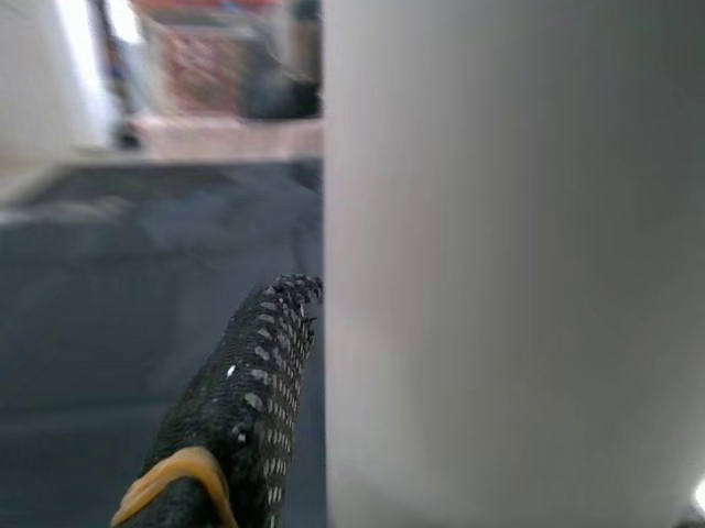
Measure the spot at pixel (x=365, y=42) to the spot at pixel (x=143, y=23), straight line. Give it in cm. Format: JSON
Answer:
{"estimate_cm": 108.5}
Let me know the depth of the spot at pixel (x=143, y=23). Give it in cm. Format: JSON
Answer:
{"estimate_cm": 92.9}
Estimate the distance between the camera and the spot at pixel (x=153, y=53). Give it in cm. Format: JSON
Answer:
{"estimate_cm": 95.9}
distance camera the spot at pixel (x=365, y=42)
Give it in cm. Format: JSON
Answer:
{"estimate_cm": 5.2}
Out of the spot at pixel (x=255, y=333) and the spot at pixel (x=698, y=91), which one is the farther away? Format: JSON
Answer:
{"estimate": "spot at pixel (x=255, y=333)"}
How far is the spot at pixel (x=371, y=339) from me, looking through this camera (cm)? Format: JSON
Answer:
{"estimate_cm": 6.2}
